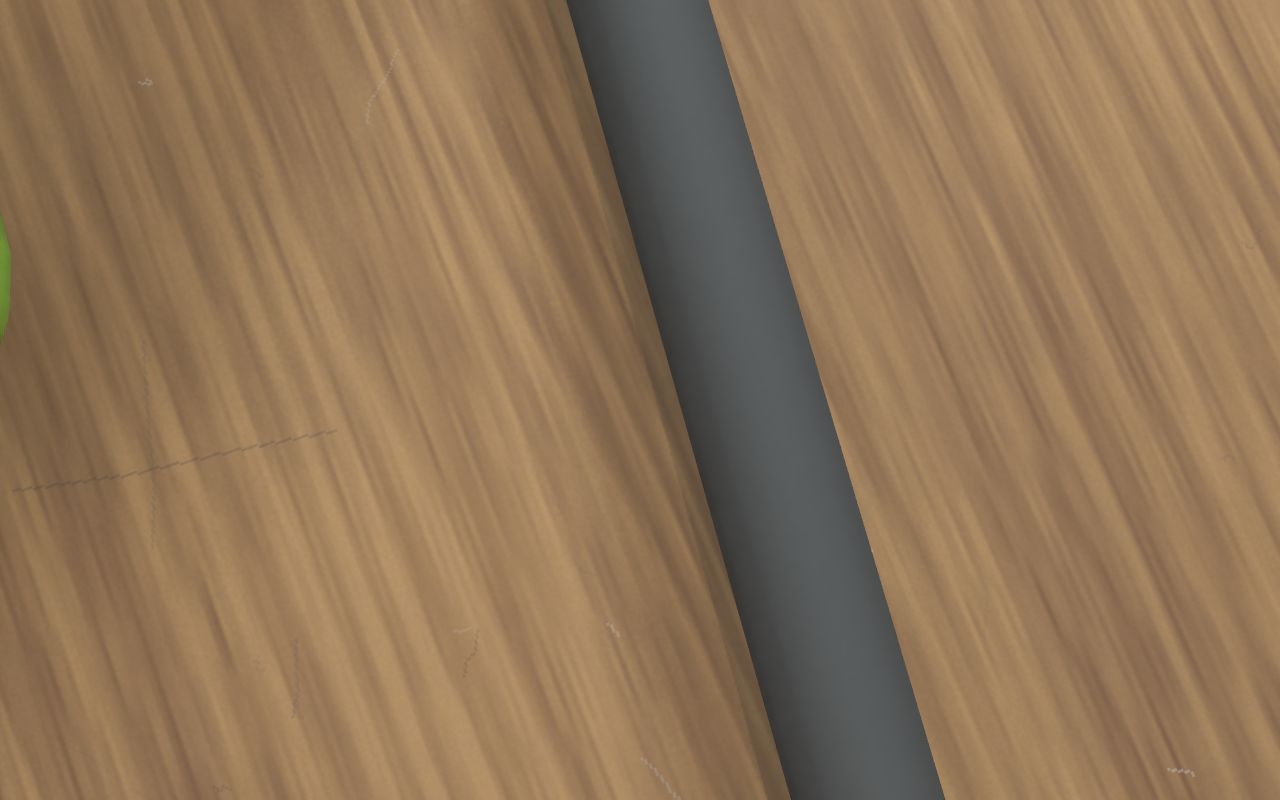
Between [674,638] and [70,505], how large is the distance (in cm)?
10.9

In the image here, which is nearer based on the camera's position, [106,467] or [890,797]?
[890,797]

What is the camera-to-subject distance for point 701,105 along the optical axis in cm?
46.4

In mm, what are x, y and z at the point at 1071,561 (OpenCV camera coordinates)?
(76, 29, 468)

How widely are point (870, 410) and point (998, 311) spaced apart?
30 mm

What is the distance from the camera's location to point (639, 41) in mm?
466

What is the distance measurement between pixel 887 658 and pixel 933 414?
0.178ft

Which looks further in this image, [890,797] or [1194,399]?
[1194,399]

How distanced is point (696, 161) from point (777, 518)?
6.5 cm

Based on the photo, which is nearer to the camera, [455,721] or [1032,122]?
[455,721]

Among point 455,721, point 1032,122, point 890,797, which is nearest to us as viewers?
point 890,797

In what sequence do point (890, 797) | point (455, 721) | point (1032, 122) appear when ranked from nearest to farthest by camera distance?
1. point (890, 797)
2. point (455, 721)
3. point (1032, 122)

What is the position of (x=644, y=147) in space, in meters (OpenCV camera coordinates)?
(0.001, -0.044, 0.463)

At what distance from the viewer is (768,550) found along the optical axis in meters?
0.443

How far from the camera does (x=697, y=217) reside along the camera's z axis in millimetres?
458

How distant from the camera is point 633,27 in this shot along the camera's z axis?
467 mm

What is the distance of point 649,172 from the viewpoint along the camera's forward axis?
46.2 cm

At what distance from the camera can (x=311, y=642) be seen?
0.463 meters

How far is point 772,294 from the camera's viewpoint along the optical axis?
1.497 ft

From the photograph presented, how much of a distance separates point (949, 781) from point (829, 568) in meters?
0.047

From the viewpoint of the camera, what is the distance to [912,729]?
1.439ft

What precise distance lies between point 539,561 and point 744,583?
0.041m

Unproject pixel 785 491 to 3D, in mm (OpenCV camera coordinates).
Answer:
(24, 15, 445)
